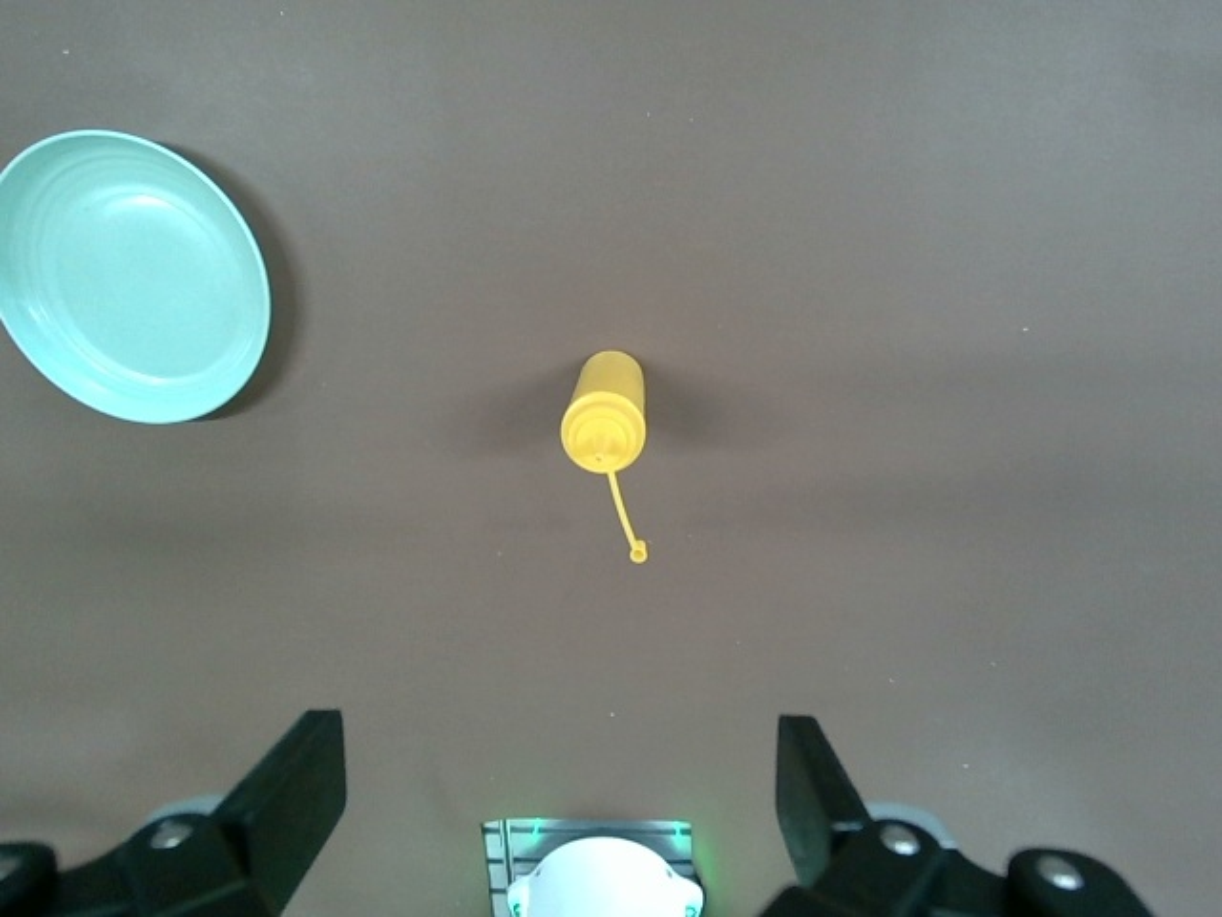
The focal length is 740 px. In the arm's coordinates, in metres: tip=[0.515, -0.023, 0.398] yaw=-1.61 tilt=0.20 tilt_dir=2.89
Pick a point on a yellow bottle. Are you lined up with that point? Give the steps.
Yellow bottle: pixel (604, 419)
Going straight down, the gripper lands at: (610, 427)
Offset right in the image ≈ -0.003 m
Offset up in the image ≈ 0.004 m
Image right, in the arm's axes = (cos(yaw), sin(yaw)) = (cos(-1.61), sin(-1.61)) = (-0.039, -0.999)
Image up, in the arm's axes = (-sin(yaw), cos(yaw)) = (0.999, -0.039)
Move = offset right × image right + offset up × image up = -0.003 × (-0.039, -0.999) + 0.004 × (0.999, -0.039) = (0.004, 0.003) m
New position = tip + move = (0.515, -0.023) + (0.004, 0.003) = (0.519, -0.020) m
Distance to move = √(0.004² + 0.003²) = 0.005 m
Lined up (within 0.02 m)? 0.005 < 0.02, so yes
